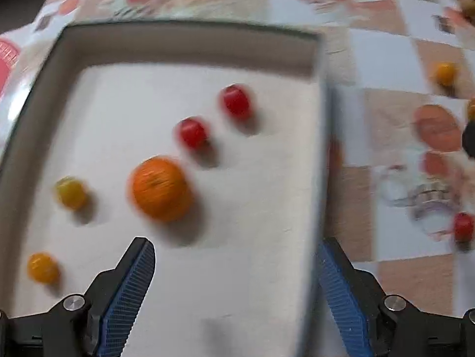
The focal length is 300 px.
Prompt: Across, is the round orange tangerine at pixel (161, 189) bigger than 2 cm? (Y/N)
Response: Y

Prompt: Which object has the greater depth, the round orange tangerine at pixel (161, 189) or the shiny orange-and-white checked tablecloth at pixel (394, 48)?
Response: The shiny orange-and-white checked tablecloth, I'd say.

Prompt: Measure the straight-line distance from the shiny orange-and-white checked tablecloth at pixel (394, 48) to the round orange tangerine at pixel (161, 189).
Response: About 22.2 cm, straight-line.

